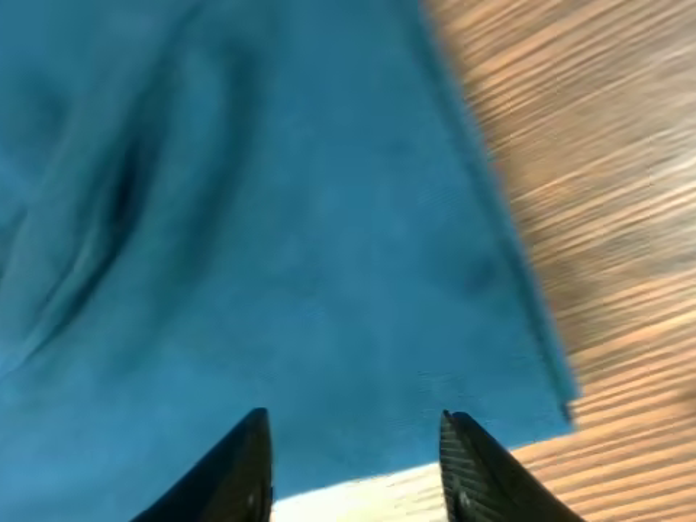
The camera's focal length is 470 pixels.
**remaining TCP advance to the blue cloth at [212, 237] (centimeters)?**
Something like 6.4 cm.

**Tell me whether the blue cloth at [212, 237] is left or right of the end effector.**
Confirmed: left.

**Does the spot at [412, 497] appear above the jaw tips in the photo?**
No.

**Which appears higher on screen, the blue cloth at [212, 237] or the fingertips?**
In the picture, the blue cloth at [212, 237] appears higher than the fingertips.

